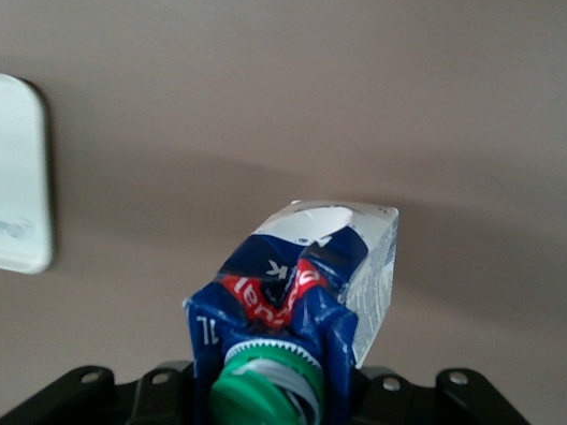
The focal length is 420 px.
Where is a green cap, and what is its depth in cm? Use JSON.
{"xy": [256, 415], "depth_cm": 10.2}
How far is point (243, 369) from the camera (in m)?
0.116
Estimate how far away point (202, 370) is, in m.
0.119
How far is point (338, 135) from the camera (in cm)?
39.3
